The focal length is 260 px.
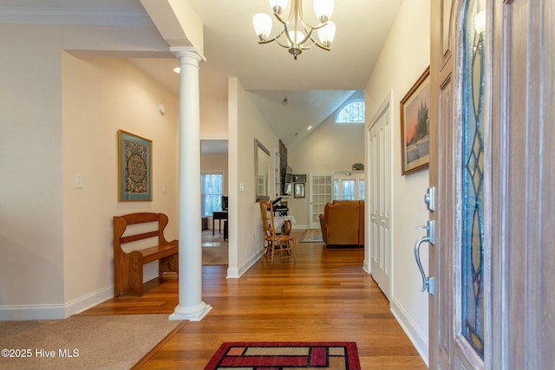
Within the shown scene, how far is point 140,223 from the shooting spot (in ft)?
10.6

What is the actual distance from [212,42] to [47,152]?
1.87 m

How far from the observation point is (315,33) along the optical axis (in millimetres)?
2600

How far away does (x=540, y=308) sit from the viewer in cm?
45

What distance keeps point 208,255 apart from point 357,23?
431cm

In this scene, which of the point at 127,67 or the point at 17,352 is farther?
the point at 127,67

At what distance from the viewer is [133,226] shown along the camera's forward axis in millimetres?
3156

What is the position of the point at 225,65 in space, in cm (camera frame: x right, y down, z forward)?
(-64, -146, 318)

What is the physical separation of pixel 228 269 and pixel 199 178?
163 cm

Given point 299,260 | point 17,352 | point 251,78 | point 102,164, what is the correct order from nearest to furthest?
point 17,352 < point 102,164 < point 251,78 < point 299,260

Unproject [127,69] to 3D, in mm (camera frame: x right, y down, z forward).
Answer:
(-1813, -1398, 3164)

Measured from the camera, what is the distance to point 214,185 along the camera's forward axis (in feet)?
31.2

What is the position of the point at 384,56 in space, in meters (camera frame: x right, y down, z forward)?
(1.12, -1.34, 2.72)

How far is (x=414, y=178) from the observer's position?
75.5 inches

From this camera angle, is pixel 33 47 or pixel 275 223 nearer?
pixel 33 47

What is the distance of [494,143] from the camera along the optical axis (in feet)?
1.88

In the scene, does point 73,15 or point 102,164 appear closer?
point 73,15

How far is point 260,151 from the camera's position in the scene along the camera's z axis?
194 inches

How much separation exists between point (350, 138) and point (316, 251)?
5.55 m

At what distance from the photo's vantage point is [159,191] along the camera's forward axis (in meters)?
3.71

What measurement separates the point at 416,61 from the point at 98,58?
3.03 m

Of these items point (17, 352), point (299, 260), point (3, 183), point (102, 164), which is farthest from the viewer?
point (299, 260)

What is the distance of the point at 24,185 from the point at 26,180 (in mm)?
42
